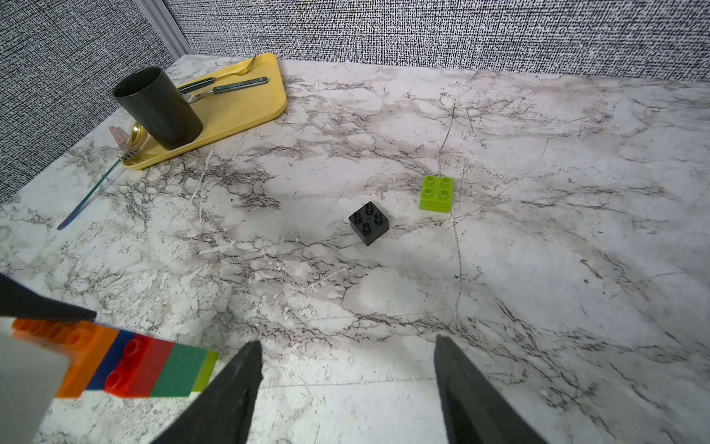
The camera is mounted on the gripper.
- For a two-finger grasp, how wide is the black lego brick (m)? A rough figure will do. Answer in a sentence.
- A grasp on the black lego brick requires a jaw opening of about 0.03 m.
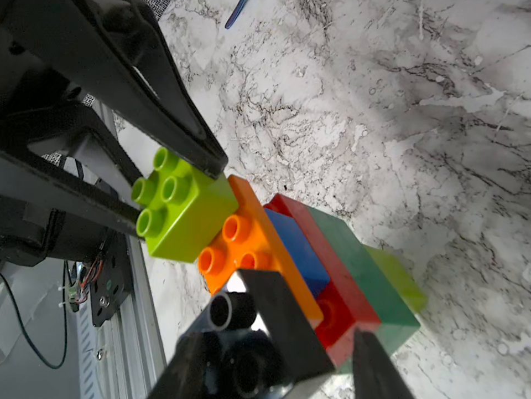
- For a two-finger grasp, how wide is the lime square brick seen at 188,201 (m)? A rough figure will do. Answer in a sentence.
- A grasp on the lime square brick seen at 188,201 requires a jaw opening of about 0.04 m.
